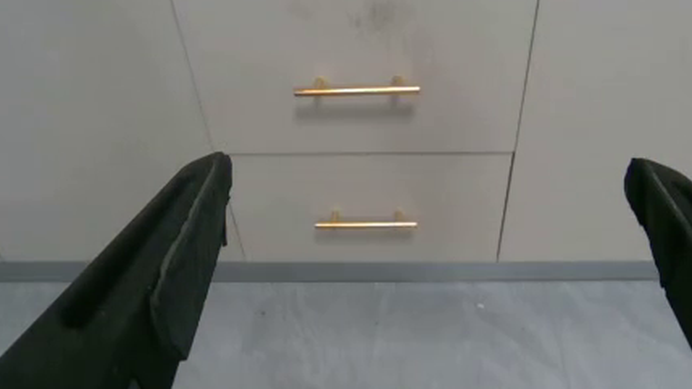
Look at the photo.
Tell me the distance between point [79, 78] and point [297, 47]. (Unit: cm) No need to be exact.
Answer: 28 cm
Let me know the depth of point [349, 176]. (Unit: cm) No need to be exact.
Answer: 75 cm
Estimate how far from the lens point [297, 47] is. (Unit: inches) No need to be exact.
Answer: 25 in
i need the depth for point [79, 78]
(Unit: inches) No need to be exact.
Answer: 27 in
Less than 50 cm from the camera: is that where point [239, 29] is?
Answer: no
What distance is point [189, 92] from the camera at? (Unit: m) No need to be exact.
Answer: 0.68 m
